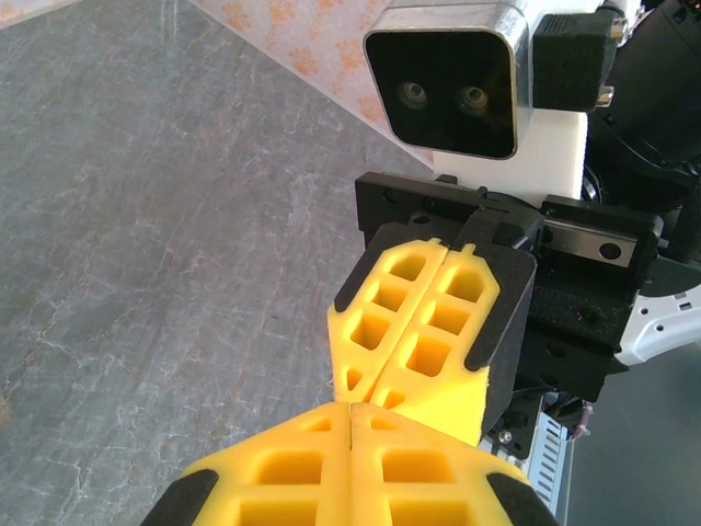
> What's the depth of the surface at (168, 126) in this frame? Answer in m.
~0.534 meters
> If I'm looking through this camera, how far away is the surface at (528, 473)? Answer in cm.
~47.1 centimeters
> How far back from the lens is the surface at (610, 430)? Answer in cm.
~54.2 centimeters
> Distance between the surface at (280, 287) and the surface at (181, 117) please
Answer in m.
~0.264 meters
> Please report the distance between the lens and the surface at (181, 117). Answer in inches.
~21.6 inches
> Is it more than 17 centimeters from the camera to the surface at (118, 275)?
yep
